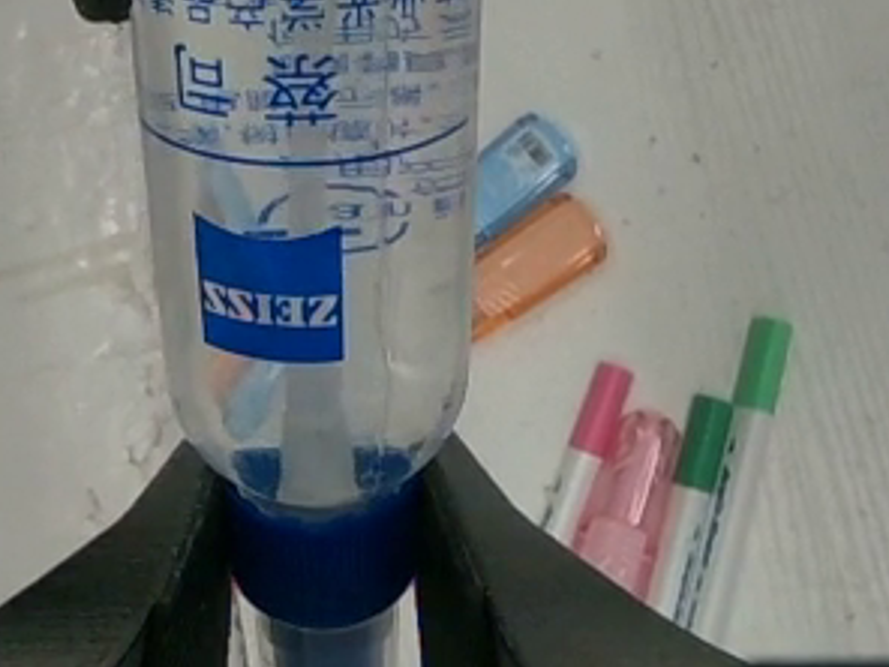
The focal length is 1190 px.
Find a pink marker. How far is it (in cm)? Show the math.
Location: (626, 515)
Opposite edges: (592, 491), (668, 510)
Size in pixels = sqrt((668 - 592)^2 + (510 - 491)^2) = 78 px
Physical size: about 2.5 cm
Distance = focal length * physical size / size in pixels = 1190 * 2.5 / 78 = 38.1 cm
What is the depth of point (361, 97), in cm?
9.4
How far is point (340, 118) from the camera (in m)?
0.095
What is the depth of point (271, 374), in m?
0.105
